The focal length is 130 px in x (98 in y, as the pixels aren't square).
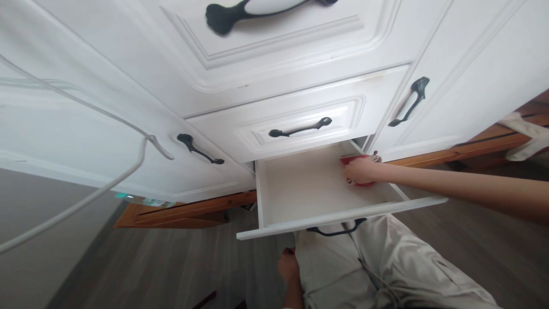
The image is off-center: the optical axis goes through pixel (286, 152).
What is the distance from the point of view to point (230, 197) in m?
0.631

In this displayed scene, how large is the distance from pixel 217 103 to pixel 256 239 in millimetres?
1081

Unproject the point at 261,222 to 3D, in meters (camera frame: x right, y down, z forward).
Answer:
(-0.062, 0.234, 0.336)

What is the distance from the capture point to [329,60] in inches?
7.24

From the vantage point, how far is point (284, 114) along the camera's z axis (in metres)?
0.261

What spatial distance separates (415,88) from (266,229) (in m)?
0.446

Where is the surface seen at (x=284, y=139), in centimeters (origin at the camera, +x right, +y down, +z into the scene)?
(-0.3, -4.2, 32.3)

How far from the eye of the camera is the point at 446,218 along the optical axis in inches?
30.17

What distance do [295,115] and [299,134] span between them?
2.00 inches

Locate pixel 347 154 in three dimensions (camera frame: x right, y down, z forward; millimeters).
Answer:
(227, 11, 489)

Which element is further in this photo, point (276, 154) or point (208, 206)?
point (208, 206)

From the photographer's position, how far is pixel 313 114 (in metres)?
0.272

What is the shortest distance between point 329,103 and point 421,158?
2.038 ft

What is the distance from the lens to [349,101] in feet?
0.854

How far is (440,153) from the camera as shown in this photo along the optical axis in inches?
22.93

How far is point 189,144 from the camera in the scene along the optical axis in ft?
0.881

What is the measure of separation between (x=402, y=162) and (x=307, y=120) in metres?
0.562

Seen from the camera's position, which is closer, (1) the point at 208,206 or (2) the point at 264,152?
(2) the point at 264,152

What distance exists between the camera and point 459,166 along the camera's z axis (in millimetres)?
1017

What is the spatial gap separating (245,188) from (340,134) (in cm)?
47.8
